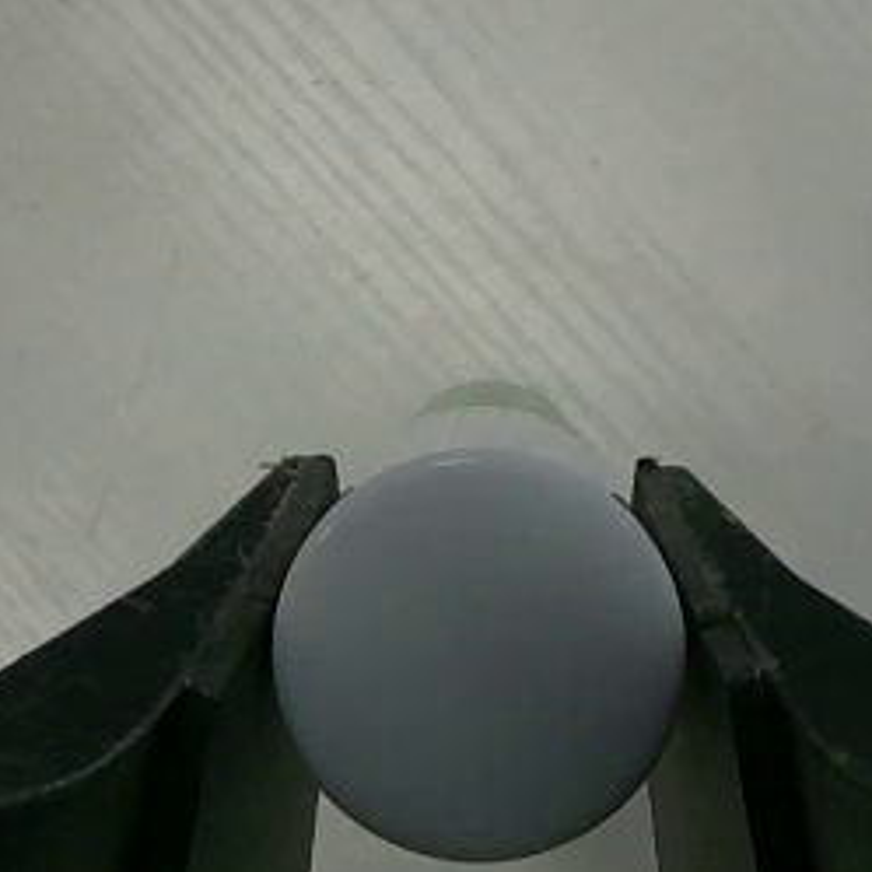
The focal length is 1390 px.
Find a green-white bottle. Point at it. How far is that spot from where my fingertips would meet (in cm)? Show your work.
Where the fingertips would meet: pixel (482, 492), depth ~ 14.9 cm
Green-white bottle: pixel (485, 656), depth ~ 9.9 cm
Forward = object depth - fingertip depth = 9.9 - 14.9 = -5.0 cm
Right of the fingertips ~ 0.0 cm
Down from the fingertips ~ 0.5 cm
Straight-line distance = sqrt(forward**2 + right**2 + down**2) = sqrt((-5.0)**2 + 0.0**2 + 0.5**2) = 5.0 cm
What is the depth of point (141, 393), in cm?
22.3
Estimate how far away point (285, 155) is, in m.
0.227
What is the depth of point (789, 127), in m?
0.231
